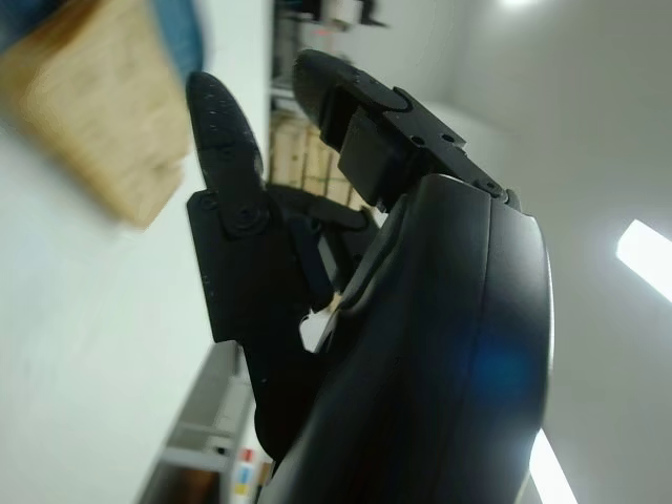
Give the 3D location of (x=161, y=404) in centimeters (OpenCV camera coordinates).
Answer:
(-17.5, 16.5, 33.2)

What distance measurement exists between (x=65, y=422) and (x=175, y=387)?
172 mm

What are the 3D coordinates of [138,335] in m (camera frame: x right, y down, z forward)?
(-0.162, 0.075, 0.271)

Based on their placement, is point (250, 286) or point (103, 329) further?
point (103, 329)

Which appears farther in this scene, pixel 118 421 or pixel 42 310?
pixel 118 421

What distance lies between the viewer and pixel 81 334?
0.671 ft

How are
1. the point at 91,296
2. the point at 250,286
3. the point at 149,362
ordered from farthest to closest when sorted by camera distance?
the point at 149,362, the point at 91,296, the point at 250,286

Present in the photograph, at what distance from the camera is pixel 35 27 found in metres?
0.138

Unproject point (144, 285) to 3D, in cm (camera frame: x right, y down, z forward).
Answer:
(-15.6, 3.2, 27.0)

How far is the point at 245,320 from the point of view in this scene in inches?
2.76

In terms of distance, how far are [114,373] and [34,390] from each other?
0.245 ft

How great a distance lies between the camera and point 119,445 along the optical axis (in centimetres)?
26.3

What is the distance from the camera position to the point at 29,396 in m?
0.171

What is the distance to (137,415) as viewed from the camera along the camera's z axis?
287mm

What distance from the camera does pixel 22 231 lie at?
6.12 inches

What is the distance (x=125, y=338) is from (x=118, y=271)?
0.196 ft

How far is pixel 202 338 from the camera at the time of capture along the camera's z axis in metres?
0.429

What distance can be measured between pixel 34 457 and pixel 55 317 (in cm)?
8.2

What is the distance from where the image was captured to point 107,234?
21.8cm

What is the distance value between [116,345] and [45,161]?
0.145 meters

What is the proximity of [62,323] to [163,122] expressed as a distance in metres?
0.151

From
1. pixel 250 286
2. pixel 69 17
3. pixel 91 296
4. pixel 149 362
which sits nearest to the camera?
pixel 250 286

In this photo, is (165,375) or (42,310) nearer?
(42,310)
